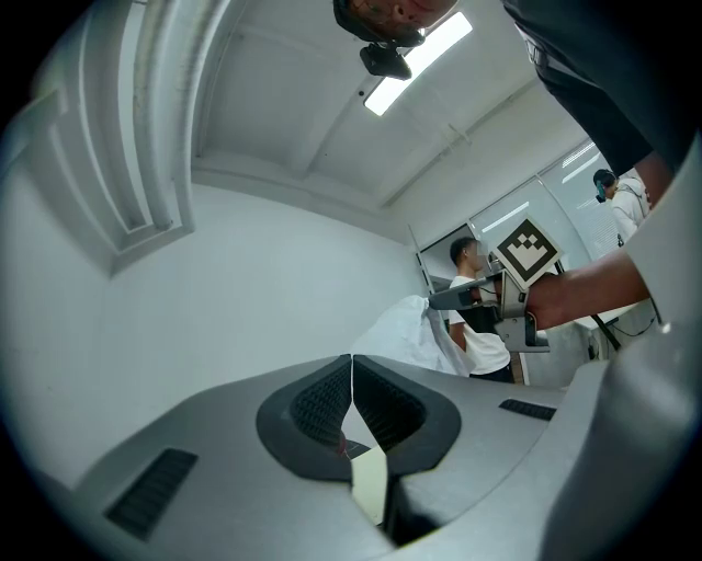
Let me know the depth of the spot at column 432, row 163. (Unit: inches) 93.4 inches
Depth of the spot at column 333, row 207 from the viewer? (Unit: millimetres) 2174 millimetres
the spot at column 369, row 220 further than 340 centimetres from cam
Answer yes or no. no
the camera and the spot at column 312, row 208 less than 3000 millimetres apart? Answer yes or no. yes
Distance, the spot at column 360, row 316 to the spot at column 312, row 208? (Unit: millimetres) 1402 millimetres
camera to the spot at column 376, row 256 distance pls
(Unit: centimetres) 204.1 centimetres
